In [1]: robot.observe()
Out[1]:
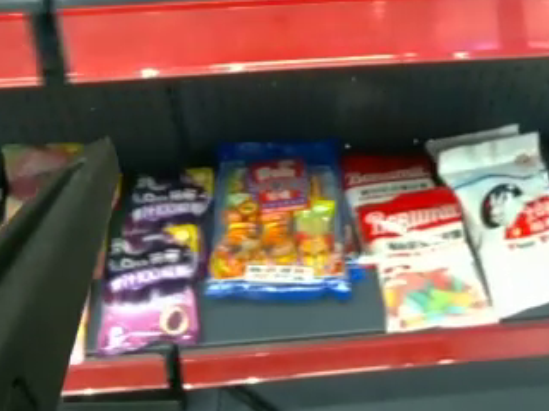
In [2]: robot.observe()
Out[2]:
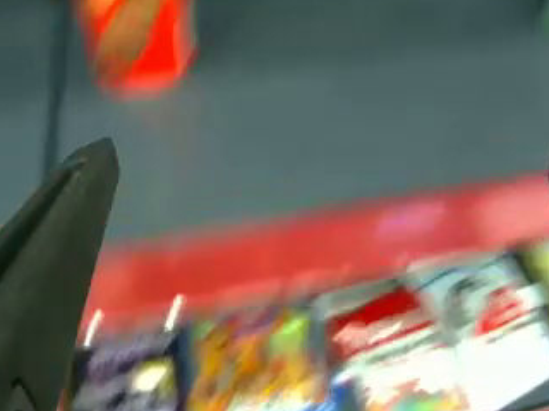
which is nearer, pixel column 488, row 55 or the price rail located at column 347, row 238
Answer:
The price rail located at column 347, row 238.
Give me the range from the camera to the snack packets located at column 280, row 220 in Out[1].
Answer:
Approx. 67.7 cm.
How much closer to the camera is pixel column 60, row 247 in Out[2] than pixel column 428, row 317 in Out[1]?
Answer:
51.9 cm.
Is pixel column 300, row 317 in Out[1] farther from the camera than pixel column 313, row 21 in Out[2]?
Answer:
Yes.
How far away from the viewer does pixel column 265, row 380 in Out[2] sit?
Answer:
Approx. 62.7 cm.
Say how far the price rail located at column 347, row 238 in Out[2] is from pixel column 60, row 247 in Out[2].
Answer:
Approx. 21.7 cm.
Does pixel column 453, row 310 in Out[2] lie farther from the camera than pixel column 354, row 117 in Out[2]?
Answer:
Yes.
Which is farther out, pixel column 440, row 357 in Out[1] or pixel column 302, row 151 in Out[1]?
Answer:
Pixel column 302, row 151 in Out[1].
